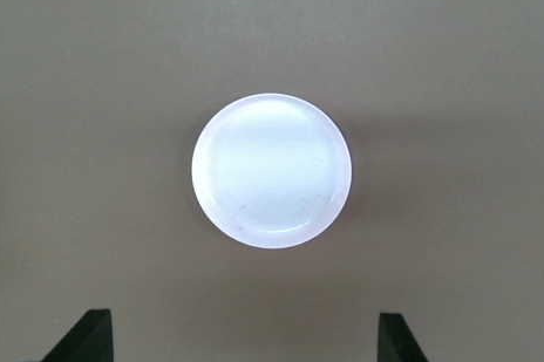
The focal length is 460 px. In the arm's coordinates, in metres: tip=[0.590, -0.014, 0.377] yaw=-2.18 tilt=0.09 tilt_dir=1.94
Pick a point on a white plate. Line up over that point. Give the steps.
White plate: at (270, 168)
Going straight down, the gripper lands at: (282, 150)
Gap right in the image ≈ -0.015 m
Gap up in the image ≈ -0.022 m
Image right, in the arm's axes = (cos(yaw), sin(yaw)) = (cos(-2.18), sin(-2.18)) = (-0.572, -0.820)
Image up, in the arm's axes = (-sin(yaw), cos(yaw)) = (0.820, -0.572)
Move = gap right * image right + gap up * image up = -0.015 * (-0.572, -0.820) + (-0.022) * (0.820, -0.572) = (-0.009, 0.025) m
Goal = tip + move = (0.590, -0.014) + (-0.009, 0.025) = (0.581, 0.011) m
Length of the move = sqrt((-0.009)^2 + 0.025^2) = 0.027 m
Lined up already (within 0.02 m)? 0.027 >= 0.02, so no
